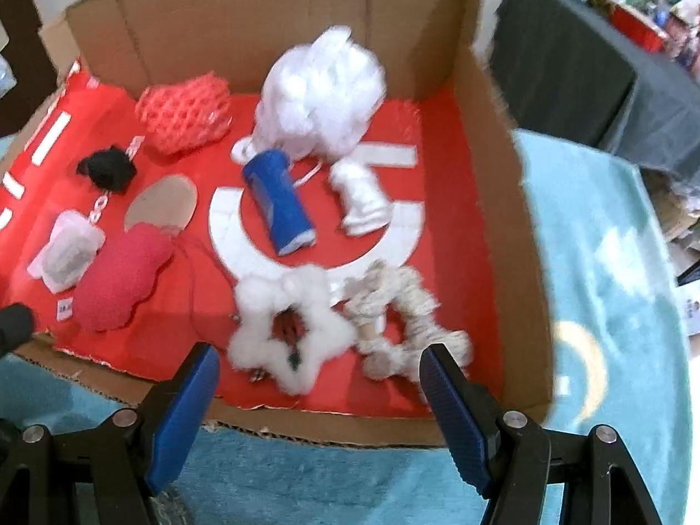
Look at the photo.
Query: Panning a tight window horizontally from the white pouch toward the blue roll: is that a pan to the right or left?
Result: right
Query: To crop this photo so the red plush is cut out but the blue roll stays in, which side should be trimmed: right or left?
Result: left
Query: In a NumPy image array indexed as img[row, col] with row 0 at the top, is the row index of the black pompom smaller than that of the white pouch?
Result: yes
Query: If the photo were mistakenly rotated 180 degrees and then flipped left-to-right, which side of centre would the white pouch be on, right or left?
Result: left
